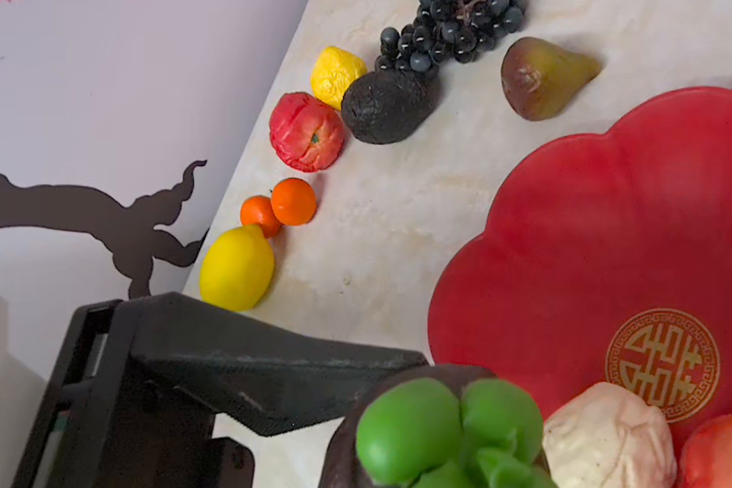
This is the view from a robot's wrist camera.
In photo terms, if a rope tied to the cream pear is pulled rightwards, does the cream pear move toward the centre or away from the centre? away from the centre
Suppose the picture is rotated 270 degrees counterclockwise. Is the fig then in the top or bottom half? bottom
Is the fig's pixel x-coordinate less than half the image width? no
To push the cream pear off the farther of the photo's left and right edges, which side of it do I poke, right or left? right
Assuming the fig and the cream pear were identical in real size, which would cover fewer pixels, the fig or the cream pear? the fig
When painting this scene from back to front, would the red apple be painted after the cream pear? no
